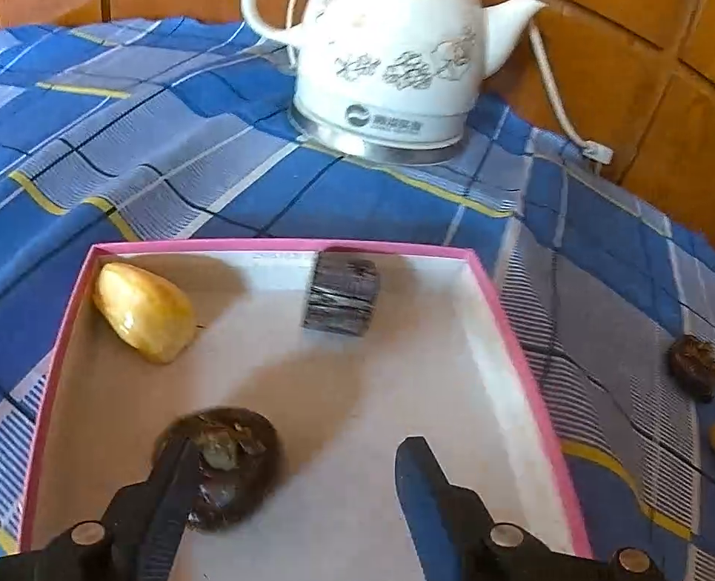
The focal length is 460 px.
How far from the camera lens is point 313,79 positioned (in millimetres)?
325

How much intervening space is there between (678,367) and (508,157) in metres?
0.244

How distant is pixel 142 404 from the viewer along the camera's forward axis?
0.167 metres

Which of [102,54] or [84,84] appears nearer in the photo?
[84,84]

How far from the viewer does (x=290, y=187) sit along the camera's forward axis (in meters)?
0.294

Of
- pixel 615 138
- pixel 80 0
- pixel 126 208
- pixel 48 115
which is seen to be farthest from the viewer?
pixel 80 0

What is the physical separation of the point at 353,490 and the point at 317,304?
77 millimetres

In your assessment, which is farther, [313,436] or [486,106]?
[486,106]

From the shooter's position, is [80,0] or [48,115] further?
[80,0]

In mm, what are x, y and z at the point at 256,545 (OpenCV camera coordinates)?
(-33, 89, 139)

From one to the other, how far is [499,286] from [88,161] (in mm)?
285

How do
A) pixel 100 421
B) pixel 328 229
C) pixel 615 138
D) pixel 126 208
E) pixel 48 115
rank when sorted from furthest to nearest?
1. pixel 615 138
2. pixel 48 115
3. pixel 328 229
4. pixel 126 208
5. pixel 100 421

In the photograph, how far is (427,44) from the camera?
0.926 ft

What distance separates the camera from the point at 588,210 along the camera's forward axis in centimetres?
36.5

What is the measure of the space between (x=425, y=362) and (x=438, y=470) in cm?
11.4

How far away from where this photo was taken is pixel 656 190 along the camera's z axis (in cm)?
44.8

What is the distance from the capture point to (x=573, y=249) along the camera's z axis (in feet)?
1.018

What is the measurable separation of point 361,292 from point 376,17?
0.210 metres

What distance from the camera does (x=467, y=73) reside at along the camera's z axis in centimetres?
30.9

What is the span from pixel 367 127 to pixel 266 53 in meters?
0.232

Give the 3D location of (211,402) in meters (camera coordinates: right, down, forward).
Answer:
(-0.059, 0.046, 0.175)

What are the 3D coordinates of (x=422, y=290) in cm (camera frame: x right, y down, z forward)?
(3.4, 0.0, 23.8)

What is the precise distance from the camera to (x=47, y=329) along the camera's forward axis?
0.176 m
